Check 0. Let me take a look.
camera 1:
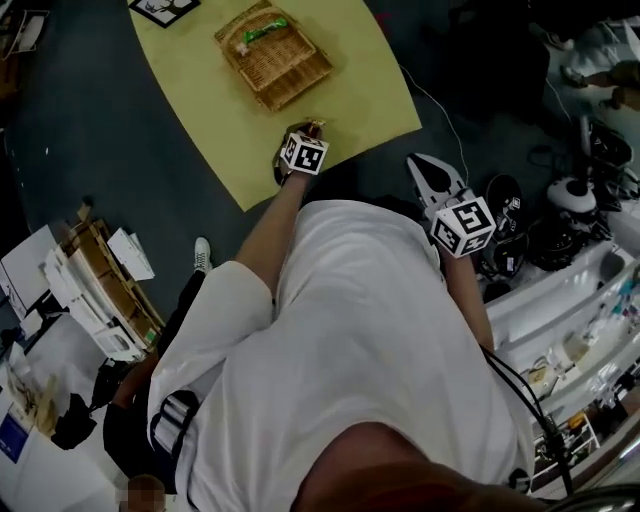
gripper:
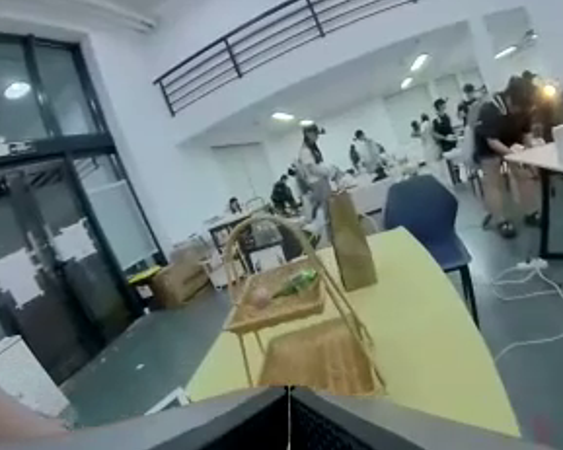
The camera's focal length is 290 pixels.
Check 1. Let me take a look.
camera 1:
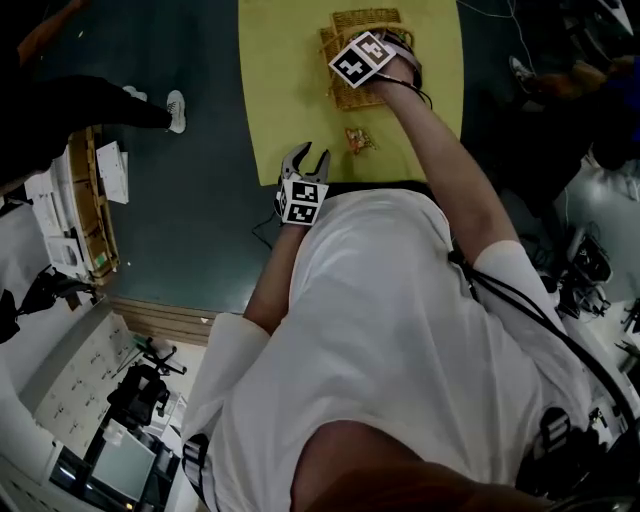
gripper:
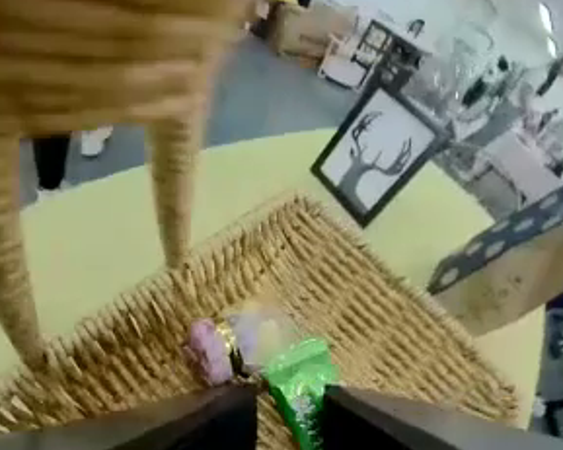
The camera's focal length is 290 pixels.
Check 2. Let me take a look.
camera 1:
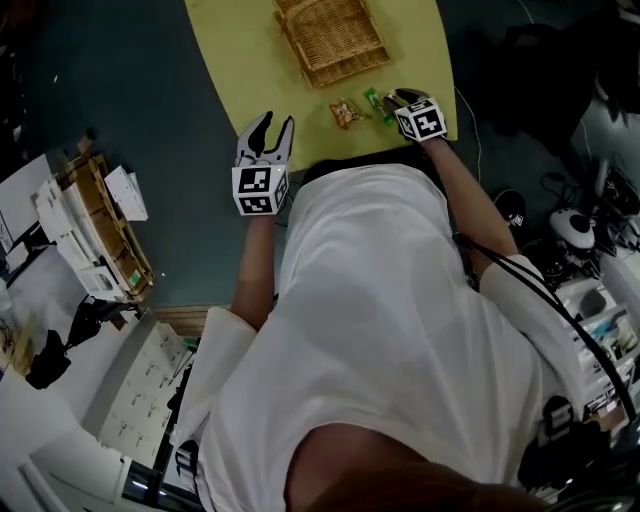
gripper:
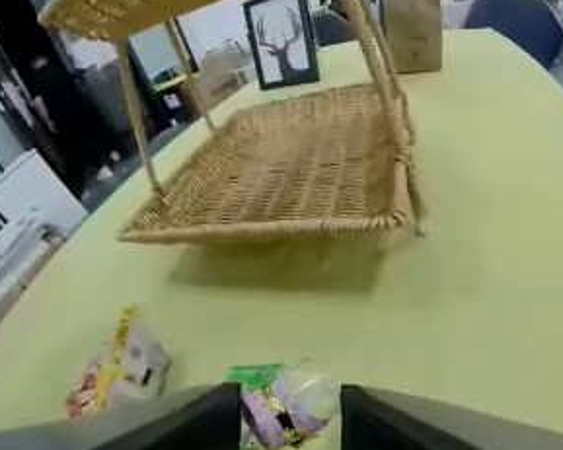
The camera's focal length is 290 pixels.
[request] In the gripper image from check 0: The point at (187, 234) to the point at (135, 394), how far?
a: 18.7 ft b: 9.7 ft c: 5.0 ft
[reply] b
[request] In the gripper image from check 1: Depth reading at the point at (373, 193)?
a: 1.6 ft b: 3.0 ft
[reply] a
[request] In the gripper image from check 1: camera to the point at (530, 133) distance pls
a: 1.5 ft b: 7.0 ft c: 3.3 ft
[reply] b
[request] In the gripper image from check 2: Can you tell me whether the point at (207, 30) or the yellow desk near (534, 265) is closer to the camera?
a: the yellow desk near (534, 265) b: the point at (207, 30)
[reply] a
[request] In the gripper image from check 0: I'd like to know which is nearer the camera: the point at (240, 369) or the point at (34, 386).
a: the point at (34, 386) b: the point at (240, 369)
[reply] b
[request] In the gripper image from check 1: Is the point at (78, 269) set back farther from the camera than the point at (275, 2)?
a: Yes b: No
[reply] b
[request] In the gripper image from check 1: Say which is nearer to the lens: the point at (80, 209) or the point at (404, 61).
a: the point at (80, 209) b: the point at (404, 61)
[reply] a
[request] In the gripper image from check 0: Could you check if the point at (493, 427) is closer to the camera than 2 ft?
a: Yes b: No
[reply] a
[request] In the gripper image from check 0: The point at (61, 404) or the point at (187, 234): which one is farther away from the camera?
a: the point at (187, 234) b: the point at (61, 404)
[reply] a
